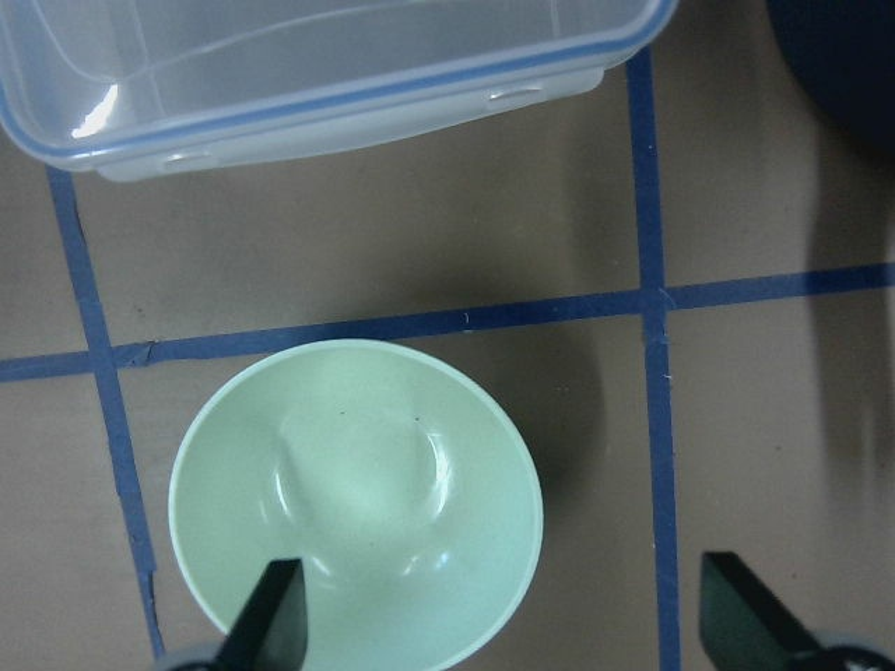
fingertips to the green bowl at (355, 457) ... 13.5 centimeters
